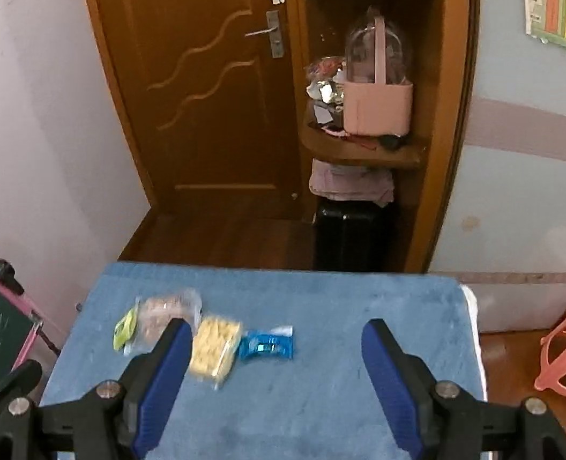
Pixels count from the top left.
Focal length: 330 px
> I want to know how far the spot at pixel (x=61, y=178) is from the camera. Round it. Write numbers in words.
one hundred six centimetres
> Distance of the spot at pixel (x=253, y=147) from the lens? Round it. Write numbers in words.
one hundred forty-three centimetres
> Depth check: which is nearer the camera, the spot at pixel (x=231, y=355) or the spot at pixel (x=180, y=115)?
the spot at pixel (x=231, y=355)
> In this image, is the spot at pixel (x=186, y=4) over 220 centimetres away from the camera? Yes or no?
no
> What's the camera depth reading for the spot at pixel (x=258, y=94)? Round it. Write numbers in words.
one hundred twenty-five centimetres
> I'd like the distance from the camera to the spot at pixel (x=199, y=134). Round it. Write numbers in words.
one hundred forty-one centimetres
